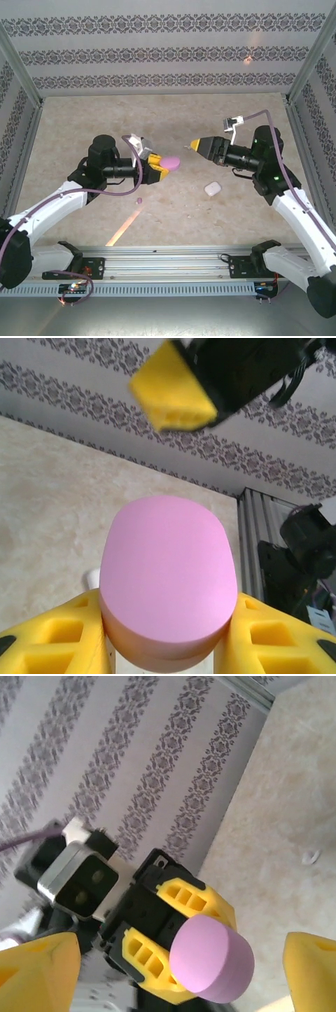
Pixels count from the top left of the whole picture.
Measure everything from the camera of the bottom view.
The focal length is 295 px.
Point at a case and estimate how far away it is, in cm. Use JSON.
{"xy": [211, 957], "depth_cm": 15.2}
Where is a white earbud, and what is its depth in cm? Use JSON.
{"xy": [310, 856], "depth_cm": 47.6}
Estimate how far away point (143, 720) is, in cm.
76.7
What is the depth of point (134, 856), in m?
0.804
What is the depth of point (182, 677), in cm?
78.5
